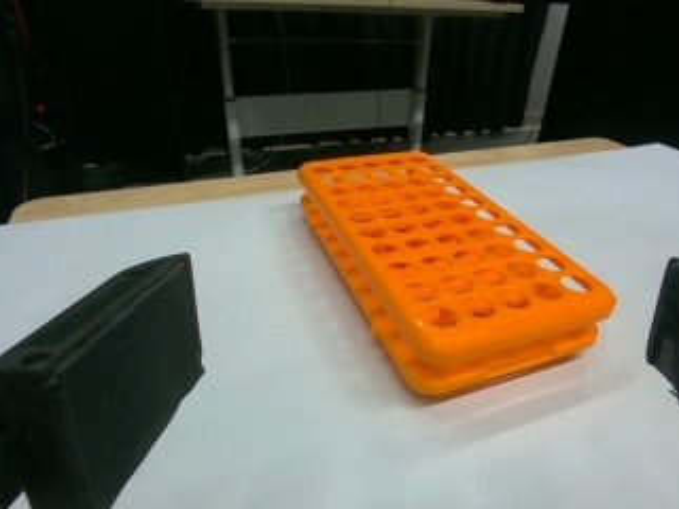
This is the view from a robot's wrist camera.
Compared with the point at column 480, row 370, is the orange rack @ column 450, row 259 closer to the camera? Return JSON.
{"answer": false}
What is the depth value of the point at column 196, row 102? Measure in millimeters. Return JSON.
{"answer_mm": 2060}
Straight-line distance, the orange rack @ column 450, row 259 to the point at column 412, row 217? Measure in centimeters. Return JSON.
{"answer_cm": 5.5}
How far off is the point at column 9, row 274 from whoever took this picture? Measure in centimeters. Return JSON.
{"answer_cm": 34.2}
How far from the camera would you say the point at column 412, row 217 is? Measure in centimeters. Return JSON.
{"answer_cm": 32.3}
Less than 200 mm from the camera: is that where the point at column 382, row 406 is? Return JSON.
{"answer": false}
